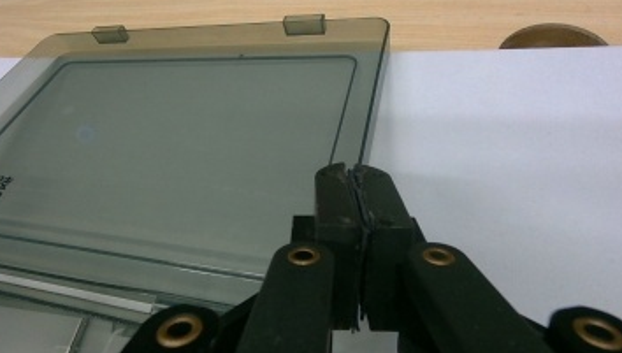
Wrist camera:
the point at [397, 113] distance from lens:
15.6 centimetres.
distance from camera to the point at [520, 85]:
14.8 centimetres.
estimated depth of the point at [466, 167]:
13.8 centimetres.
